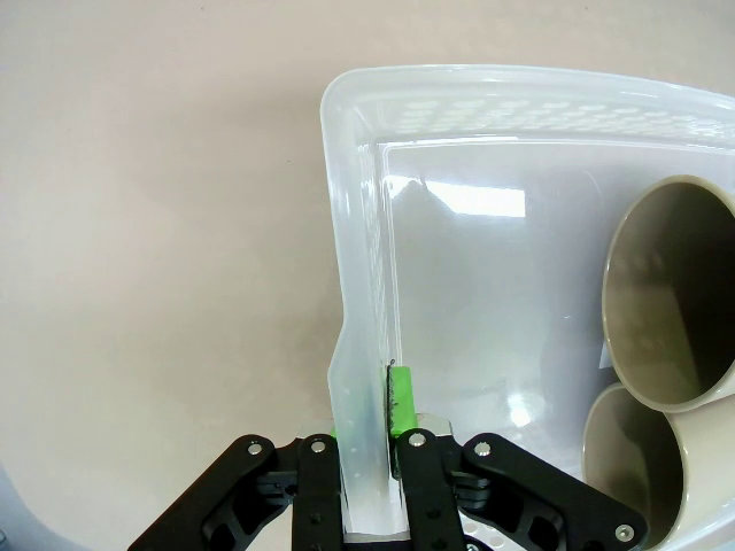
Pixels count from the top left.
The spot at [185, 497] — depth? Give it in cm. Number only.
8
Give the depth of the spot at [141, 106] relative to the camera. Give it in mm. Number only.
175
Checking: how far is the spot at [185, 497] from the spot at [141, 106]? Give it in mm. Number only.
181
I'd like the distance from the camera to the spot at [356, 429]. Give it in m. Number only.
0.11
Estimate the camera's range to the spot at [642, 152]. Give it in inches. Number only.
6
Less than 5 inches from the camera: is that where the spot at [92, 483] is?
No.
